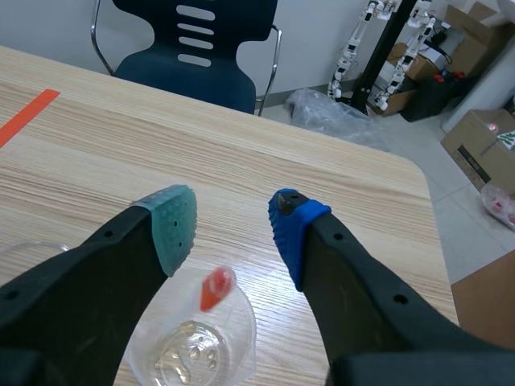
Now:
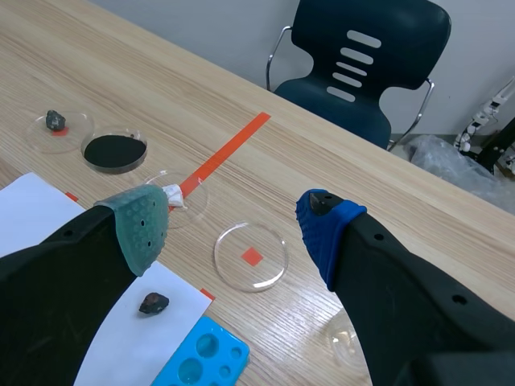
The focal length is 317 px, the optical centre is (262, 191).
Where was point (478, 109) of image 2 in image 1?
[339, 55]
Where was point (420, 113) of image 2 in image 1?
[275, 64]
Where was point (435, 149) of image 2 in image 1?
[311, 101]
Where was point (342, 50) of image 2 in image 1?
[178, 8]
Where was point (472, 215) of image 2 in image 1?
[326, 157]
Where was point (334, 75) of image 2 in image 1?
[180, 39]
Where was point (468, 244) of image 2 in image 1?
[325, 190]
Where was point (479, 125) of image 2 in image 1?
[343, 70]
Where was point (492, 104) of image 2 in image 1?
[349, 47]
